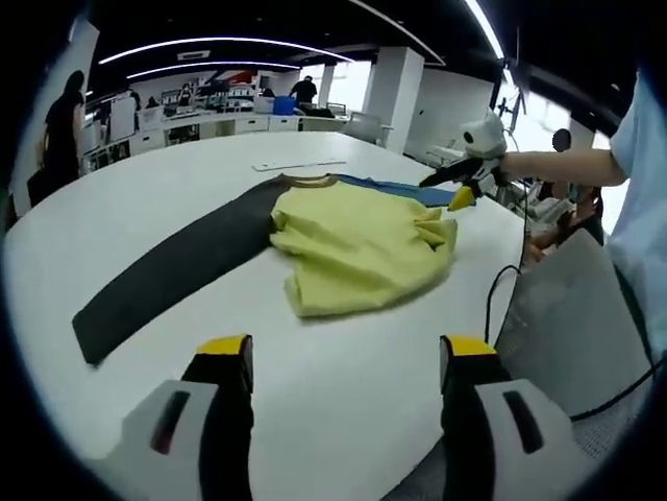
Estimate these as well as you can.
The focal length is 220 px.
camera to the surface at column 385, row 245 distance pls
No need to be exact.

12 in

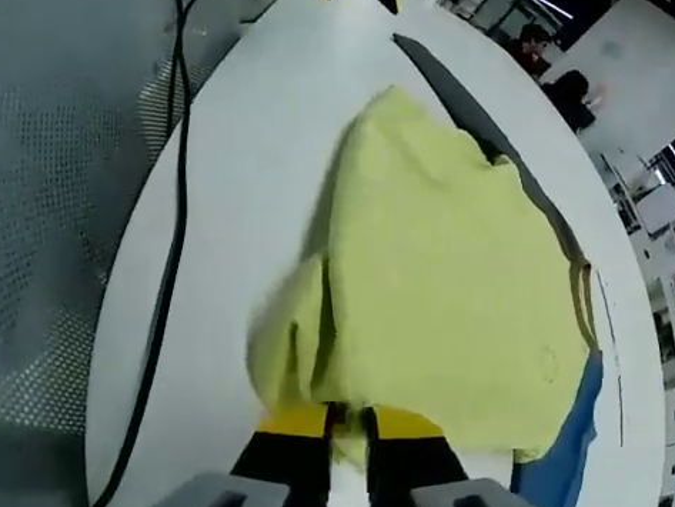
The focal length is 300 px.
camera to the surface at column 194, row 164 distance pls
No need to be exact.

6 in

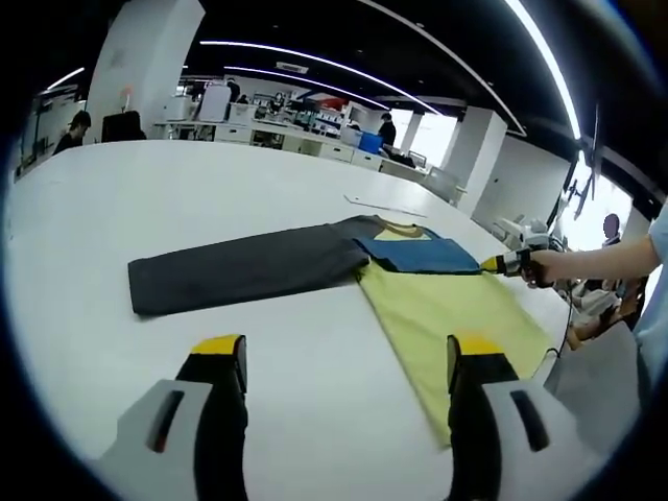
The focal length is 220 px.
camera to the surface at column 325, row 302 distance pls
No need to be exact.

9 in

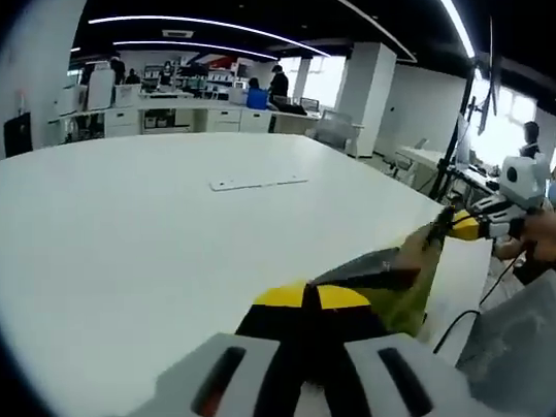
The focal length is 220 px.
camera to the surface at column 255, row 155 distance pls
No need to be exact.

31 in

